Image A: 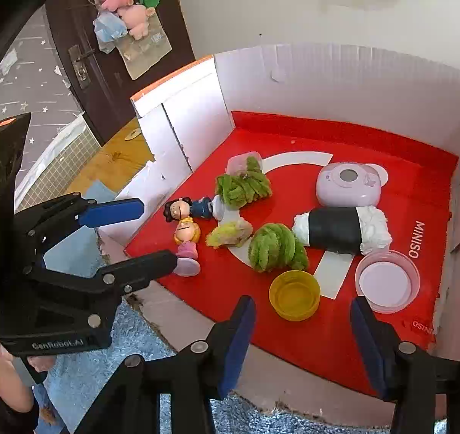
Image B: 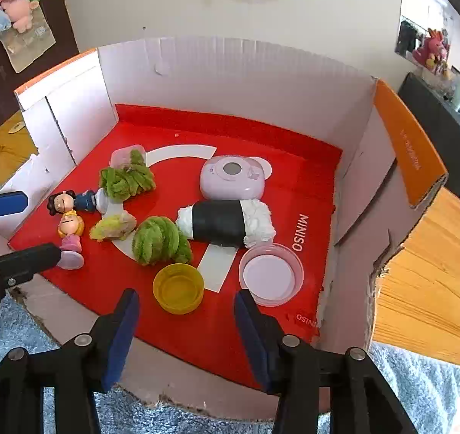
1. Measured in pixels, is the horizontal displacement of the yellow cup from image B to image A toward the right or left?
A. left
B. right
B
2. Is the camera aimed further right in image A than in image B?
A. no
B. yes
A
